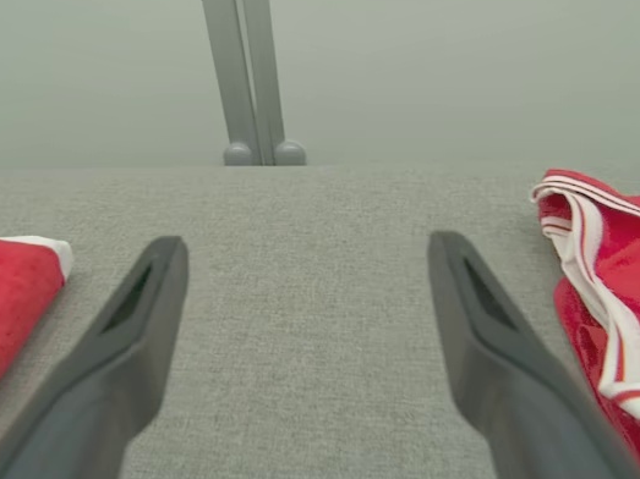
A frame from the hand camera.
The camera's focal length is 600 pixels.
**What distance is pixel (277, 374) from the camera at? (in inches)**
Roughly 11.4 inches from the viewpoint.

**From where this photo was taken, how far away is pixel (334, 281)? (in inches)**
That's 13.5 inches.

**Which is nearest the camera out of pixel (535, 257) and pixel (168, 158)?**
I'd say pixel (535, 257).

**Find the depth of pixel (72, 279). (in inches)**
The depth is 14.1 inches.

**What depth would a depth sensor at the camera report for pixel (323, 452)? (in inches)**
It's roughly 10.1 inches from the lens.

**how far away is pixel (334, 281) from pixel (72, 279)
(in inches)**
Around 6.2 inches, point to point.

**From the camera, how far is pixel (49, 232)? (in inches)**
15.8 inches.

